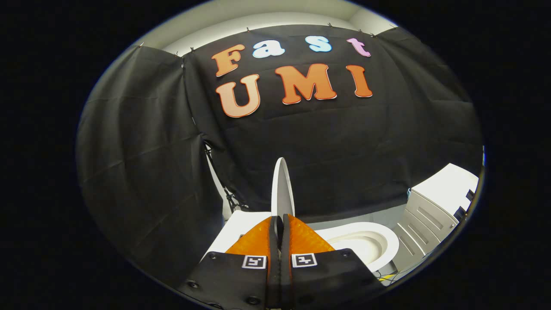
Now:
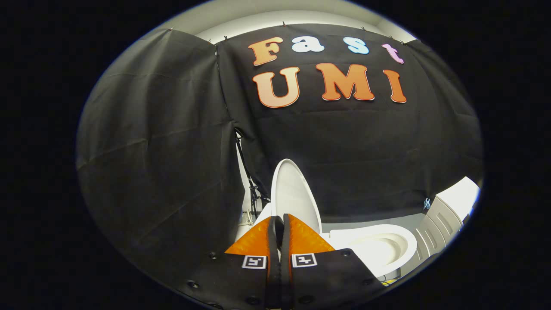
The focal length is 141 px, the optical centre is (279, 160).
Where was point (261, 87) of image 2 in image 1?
[224, 98]
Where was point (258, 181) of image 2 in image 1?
[233, 189]
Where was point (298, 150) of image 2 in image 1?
[265, 156]
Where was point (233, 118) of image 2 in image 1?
[201, 131]
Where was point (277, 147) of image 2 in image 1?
[246, 155]
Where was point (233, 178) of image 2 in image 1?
[208, 189]
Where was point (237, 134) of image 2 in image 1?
[207, 146]
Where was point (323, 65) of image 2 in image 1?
[282, 69]
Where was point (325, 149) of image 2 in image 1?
[291, 152]
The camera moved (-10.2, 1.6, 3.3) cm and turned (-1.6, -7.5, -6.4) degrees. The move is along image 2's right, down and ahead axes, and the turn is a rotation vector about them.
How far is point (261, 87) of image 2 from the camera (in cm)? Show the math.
Match in image 1: (224, 98)
Lens distortion: too large to triangulate
Depth by eye ≈ 94.0 cm
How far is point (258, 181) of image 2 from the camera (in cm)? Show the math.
Match in image 1: (233, 189)
Lens distortion: small
With the camera's turn undone = (233, 189) rotated by (1.6, 7.5, 6.4) degrees = (250, 180)
Parallax in x = 250 - 258 = -8 px, too small to triangulate
Depth by eye ≈ 132.3 cm
